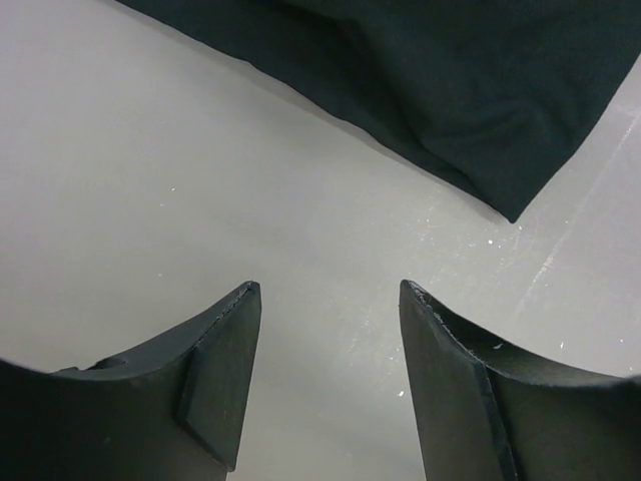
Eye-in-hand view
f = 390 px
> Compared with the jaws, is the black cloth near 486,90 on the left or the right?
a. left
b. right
b
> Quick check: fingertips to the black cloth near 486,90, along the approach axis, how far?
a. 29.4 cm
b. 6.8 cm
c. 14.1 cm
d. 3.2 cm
c
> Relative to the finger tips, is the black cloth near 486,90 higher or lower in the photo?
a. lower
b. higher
b
